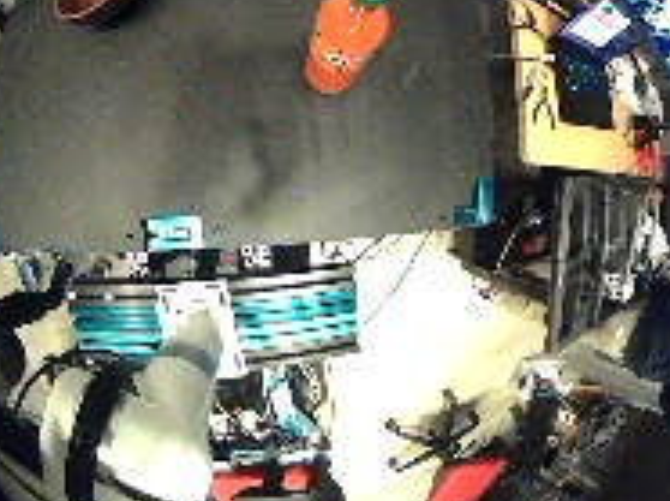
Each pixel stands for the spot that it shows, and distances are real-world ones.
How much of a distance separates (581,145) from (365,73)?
67.2 centimetres

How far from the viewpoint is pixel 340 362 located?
1.465m

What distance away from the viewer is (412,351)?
1.539 m

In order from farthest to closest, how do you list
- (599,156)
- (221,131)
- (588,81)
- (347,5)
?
(599,156), (588,81), (221,131), (347,5)

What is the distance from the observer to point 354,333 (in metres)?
0.603

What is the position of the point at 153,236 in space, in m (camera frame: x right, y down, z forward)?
(-0.288, -0.010, 0.404)

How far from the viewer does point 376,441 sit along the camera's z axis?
5.351 ft

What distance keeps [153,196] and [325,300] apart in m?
0.367

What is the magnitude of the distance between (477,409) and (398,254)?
55.69 inches

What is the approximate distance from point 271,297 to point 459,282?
127.5 centimetres

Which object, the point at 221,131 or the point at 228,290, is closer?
the point at 221,131

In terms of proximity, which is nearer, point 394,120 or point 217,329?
point 394,120

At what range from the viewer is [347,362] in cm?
147.3

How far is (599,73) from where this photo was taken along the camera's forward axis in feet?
1.574

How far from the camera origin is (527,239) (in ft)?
4.161

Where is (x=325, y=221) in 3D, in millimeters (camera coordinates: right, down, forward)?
(-14, -44, 423)

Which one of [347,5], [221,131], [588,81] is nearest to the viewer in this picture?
[347,5]

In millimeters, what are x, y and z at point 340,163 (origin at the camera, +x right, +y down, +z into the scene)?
(6, -132, 409)

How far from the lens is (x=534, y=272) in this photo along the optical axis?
133.1 cm

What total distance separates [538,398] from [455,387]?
80.9 cm

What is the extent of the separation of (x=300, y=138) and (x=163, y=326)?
1.479 feet

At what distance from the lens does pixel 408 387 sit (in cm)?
158.6
